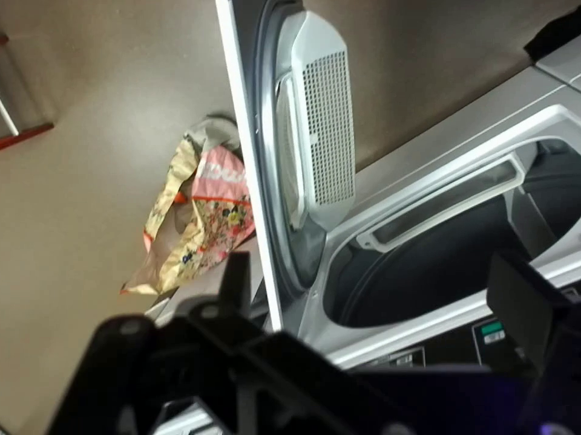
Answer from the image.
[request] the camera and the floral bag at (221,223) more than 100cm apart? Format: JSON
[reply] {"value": true}
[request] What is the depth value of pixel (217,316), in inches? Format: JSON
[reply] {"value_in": 4.5}
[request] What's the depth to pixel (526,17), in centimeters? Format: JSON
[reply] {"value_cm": 114.8}
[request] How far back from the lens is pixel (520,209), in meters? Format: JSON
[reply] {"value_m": 1.034}
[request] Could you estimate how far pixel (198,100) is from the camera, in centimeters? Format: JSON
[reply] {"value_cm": 142.7}
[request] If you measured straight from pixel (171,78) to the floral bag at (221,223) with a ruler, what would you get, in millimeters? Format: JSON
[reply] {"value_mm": 495}
